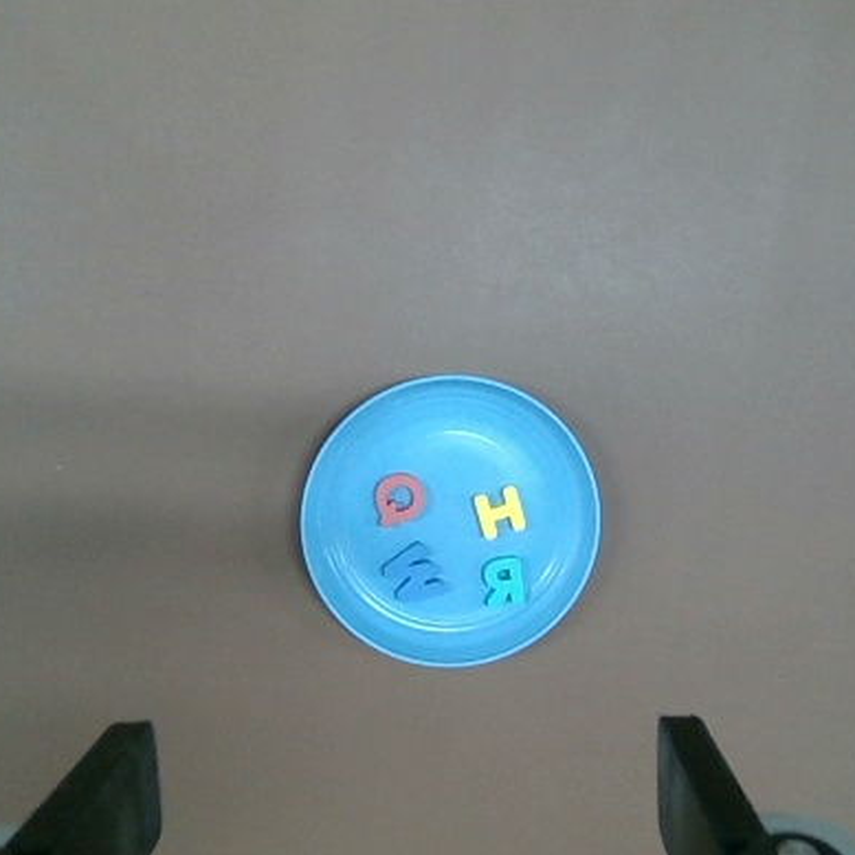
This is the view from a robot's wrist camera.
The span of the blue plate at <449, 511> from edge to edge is 0.195 meters.
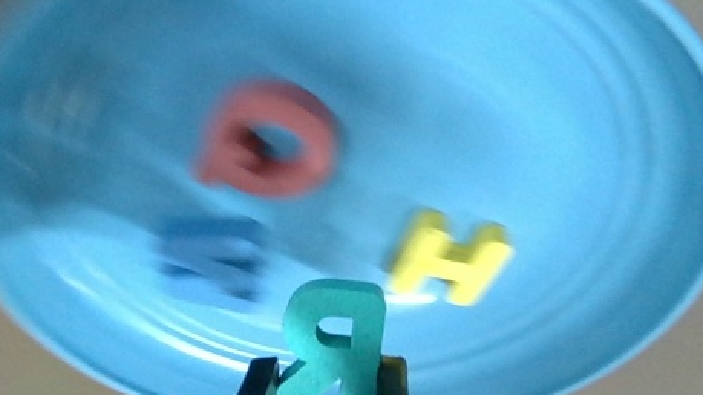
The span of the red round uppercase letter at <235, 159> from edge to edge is 0.030 meters.
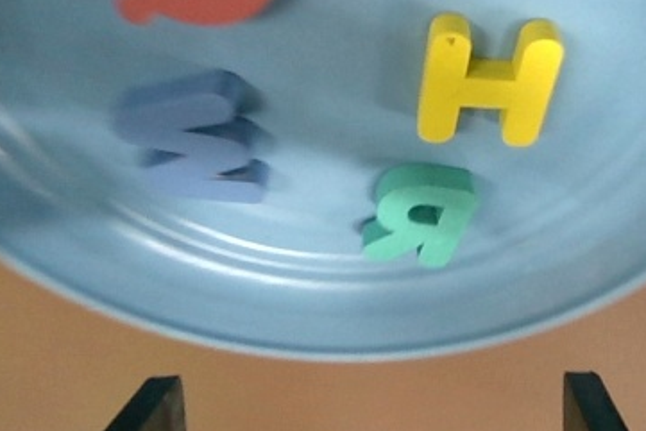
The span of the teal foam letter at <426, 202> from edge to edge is 0.025 meters.
